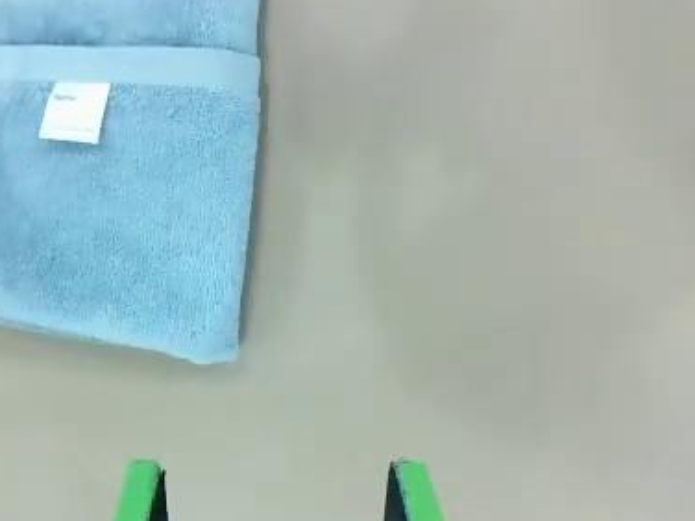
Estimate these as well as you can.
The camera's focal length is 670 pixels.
depth reading for the spot at (231, 305) (mm):
320
direct distance the spot at (230, 50)–the spot at (237, 507) (mm):
241
the spot at (335, 161) z-depth (mm):
329
the spot at (673, 311) z distance from camera (mm):
337
direct distance the spot at (170, 161)–the spot at (673, 311) (mm):
276
depth to the spot at (479, 499) (mm):
347
the spot at (237, 507) z-depth (mm):
347
dist the spot at (479, 499) to the spot at (231, 305) (mm):
171
